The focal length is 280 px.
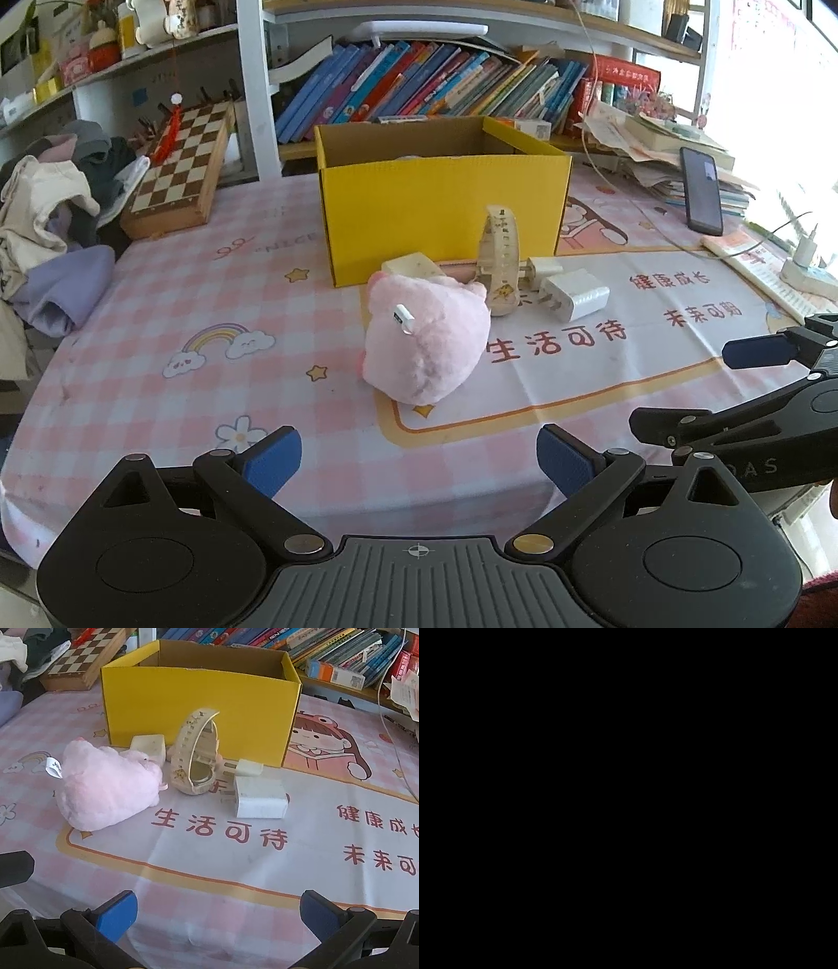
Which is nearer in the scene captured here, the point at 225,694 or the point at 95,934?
the point at 95,934

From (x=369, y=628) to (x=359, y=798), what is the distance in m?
0.521

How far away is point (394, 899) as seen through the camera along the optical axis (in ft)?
0.694

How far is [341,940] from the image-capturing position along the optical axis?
64 millimetres

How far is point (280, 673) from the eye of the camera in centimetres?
45.0

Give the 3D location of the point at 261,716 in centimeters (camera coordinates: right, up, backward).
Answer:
(5.9, 9.6, -30.9)

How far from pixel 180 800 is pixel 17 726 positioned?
1.303ft

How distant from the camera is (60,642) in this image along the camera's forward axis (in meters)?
0.623

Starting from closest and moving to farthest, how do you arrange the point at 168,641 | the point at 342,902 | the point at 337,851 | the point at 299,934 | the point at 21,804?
1. the point at 299,934
2. the point at 342,902
3. the point at 337,851
4. the point at 21,804
5. the point at 168,641

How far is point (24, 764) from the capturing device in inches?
13.55

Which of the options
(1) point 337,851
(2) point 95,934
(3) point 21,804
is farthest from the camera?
(3) point 21,804

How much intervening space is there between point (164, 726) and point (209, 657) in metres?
0.211

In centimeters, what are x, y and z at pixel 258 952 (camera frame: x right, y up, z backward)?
(3.6, -11.2, -18.0)

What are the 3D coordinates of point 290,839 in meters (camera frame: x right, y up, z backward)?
(0.079, -0.039, -0.264)

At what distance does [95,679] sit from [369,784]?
63.8 centimetres

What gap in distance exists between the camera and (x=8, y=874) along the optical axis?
0.362 ft

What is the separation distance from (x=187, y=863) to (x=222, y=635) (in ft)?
2.067

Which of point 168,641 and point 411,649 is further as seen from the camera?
point 411,649

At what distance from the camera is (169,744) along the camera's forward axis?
1.167 feet

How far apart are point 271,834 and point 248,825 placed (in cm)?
2.4

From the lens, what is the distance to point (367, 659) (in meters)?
0.568

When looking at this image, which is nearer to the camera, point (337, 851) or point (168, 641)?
point (337, 851)

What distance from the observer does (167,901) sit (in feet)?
0.684
